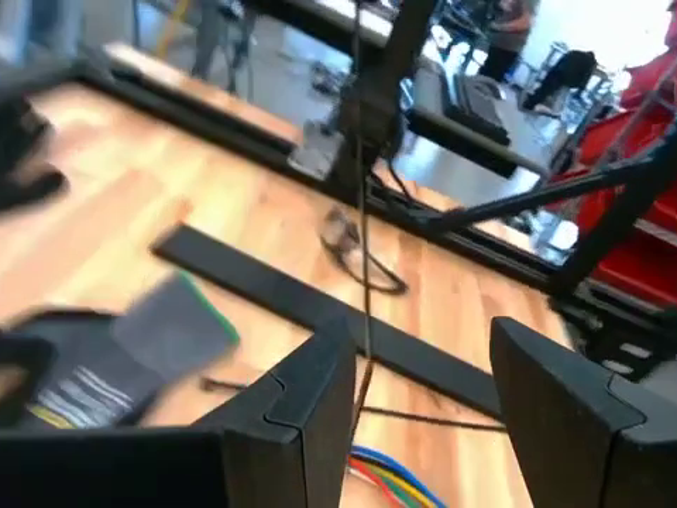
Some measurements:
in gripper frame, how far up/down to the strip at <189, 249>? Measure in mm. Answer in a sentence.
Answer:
It's 85 mm down.
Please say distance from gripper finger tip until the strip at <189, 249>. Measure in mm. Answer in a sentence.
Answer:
The gap is 385 mm.
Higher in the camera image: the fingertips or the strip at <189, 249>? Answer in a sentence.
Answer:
In the camera image, the strip at <189, 249> appears higher than the fingertips.
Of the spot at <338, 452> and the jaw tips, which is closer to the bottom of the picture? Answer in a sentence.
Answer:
The spot at <338, 452> is closer to the bottom edge than the jaw tips.
